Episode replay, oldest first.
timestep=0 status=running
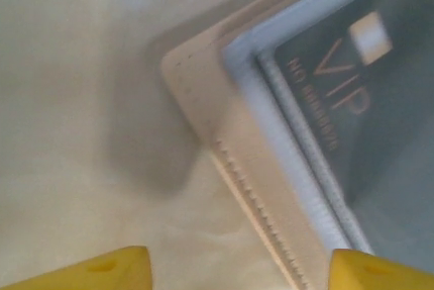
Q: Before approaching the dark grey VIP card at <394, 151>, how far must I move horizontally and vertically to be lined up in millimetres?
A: Right 44 mm / up 15 mm
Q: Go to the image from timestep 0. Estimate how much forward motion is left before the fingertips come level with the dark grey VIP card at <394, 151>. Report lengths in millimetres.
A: Roughly 29 mm
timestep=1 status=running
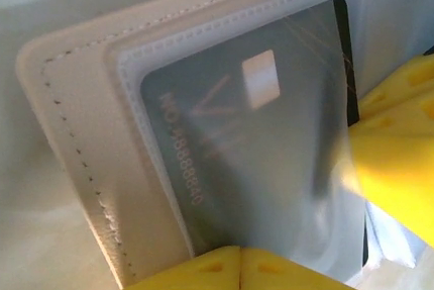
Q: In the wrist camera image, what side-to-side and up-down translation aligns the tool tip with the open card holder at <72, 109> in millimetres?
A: Left 30 mm / up 43 mm
